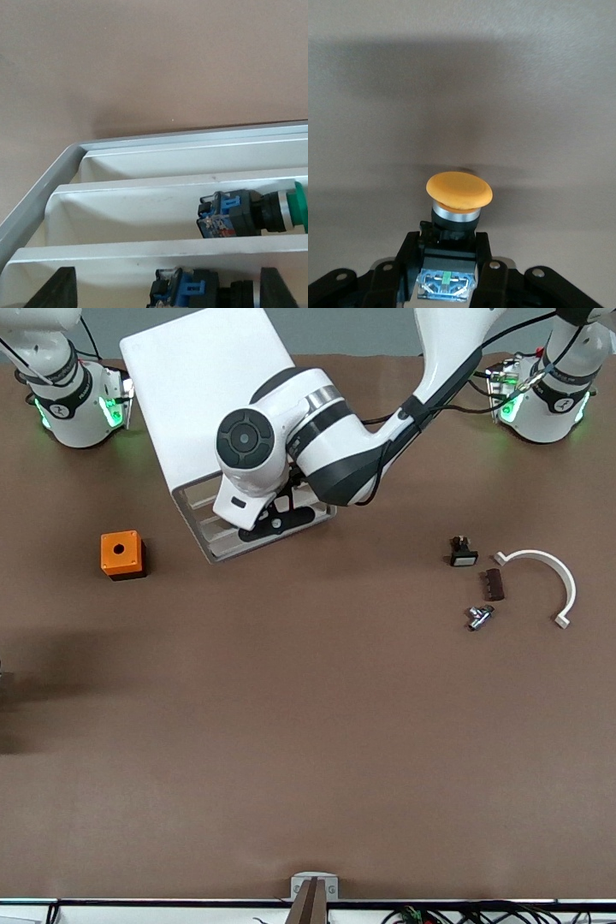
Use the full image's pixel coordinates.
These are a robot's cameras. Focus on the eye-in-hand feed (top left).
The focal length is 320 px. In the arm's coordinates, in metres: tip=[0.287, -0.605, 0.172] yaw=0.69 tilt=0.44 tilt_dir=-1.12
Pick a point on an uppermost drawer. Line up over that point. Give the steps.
Uppermost drawer: at (223, 156)
Going straight down, the gripper lands at: (174, 258)
Error right in the image: about 0.027 m
Error up in the image: about -0.003 m
Image right, in the arm's axes = (cos(yaw), sin(yaw)) = (cos(0.69), sin(0.69)) = (0.771, 0.637)
Image up, in the arm's axes = (-sin(yaw), cos(yaw)) = (-0.637, 0.771)
Move = error right * image right + error up * image up = 0.027 * (0.771, 0.637) + (-0.003) * (-0.637, 0.771) = (0.023, 0.015) m
Target = tip + move = (0.287, -0.605) + (0.023, 0.015) = (0.310, -0.590) m
Distance to move = sqrt(0.023^2 + 0.015^2) = 0.027 m
Lined up already (within 0.02 m)? 0.027 >= 0.02, so no
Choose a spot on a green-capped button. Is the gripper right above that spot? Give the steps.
Green-capped button: at (283, 211)
Going straight down, the gripper lands at: (174, 258)
Error right in the image: about 0.068 m
Error up in the image: about 0.004 m
Image right, in the arm's axes = (cos(yaw), sin(yaw)) = (cos(0.69), sin(0.69)) = (0.771, 0.637)
Image up, in the arm's axes = (-sin(yaw), cos(yaw)) = (-0.637, 0.771)
Move = error right * image right + error up * image up = 0.068 * (0.771, 0.637) + 0.004 * (-0.637, 0.771) = (0.050, 0.046) m
Target = tip + move = (0.287, -0.605) + (0.050, 0.046) = (0.337, -0.559) m
Distance to move = sqrt(0.050^2 + 0.046^2) = 0.068 m
Lined up (within 0.02 m)? 0.068 >= 0.02, so no
